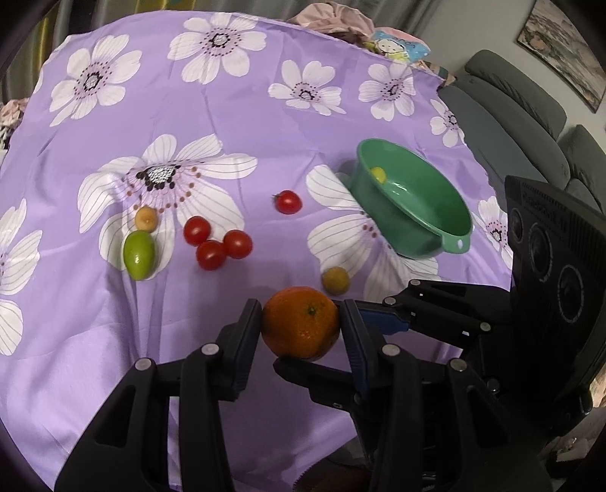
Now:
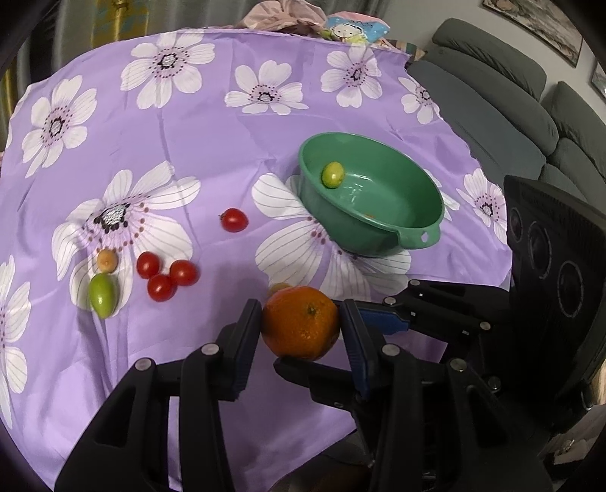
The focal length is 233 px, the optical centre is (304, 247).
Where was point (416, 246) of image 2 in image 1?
[454, 251]
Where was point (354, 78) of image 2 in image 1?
[391, 92]
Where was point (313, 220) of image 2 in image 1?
[365, 215]
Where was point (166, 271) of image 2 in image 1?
[217, 240]
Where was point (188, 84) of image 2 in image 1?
[235, 67]
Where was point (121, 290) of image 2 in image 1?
[160, 253]
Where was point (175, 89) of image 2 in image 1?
[222, 69]
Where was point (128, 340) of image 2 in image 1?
[164, 309]
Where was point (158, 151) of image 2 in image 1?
[204, 124]
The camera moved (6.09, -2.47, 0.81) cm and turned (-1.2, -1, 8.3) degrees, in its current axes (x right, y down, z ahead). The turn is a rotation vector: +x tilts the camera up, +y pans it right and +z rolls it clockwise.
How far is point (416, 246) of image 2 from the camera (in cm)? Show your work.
In image 1: (454, 251)
Lens distortion: too large to triangulate
Depth ~ 21.8 cm
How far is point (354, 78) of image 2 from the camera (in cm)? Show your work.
In image 1: (391, 92)
Lens distortion: too large to triangulate
Depth ~ 59.1 cm
